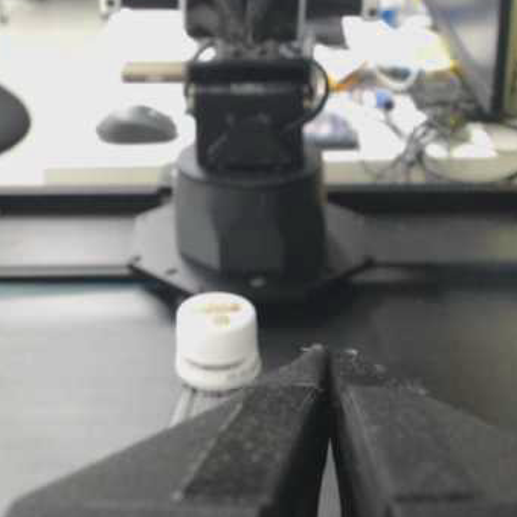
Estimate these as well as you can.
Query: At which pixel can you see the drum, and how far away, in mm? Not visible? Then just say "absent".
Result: absent
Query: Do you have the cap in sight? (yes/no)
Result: yes
